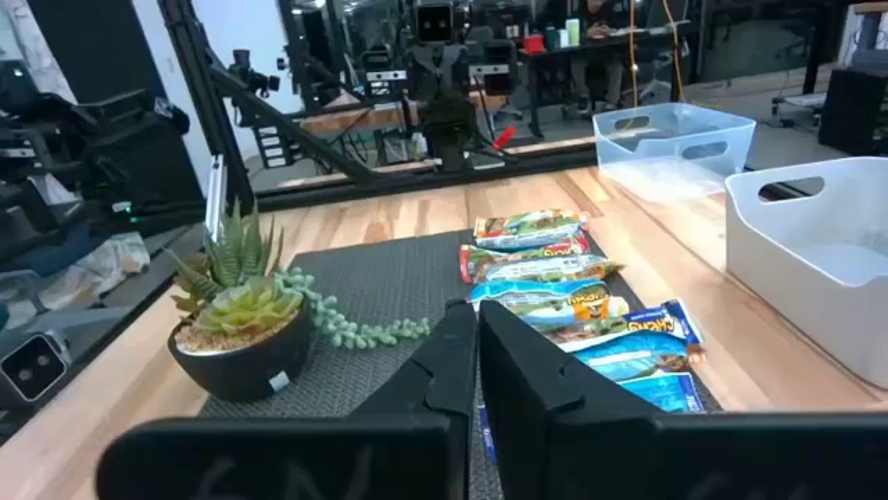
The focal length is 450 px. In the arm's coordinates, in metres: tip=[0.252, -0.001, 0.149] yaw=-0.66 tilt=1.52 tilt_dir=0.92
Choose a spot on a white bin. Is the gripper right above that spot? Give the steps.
White bin: pixel (806, 242)
Going straight down, the gripper lands: below the image
Offset right in the image: about 0.303 m
Offset up in the image: about 0.287 m
Image right, in the arm's axes = (cos(yaw), sin(yaw)) = (cos(-0.66), sin(-0.66)) = (0.790, -0.613)
Image up, in the arm's axes = (-sin(yaw), cos(yaw)) = (0.613, 0.790)
Move = offset right * image right + offset up * image up = 0.303 * (0.790, -0.613) + 0.287 * (0.613, 0.790) = (0.415, 0.041) m
Goal = tip + move = (0.252, -0.001) + (0.415, 0.041) = (0.667, 0.040) m
Distance to move = sqrt(0.415^2 + 0.041^2) = 0.417 m
Lined up (within 0.02 m)? 0.417 >= 0.02, so no
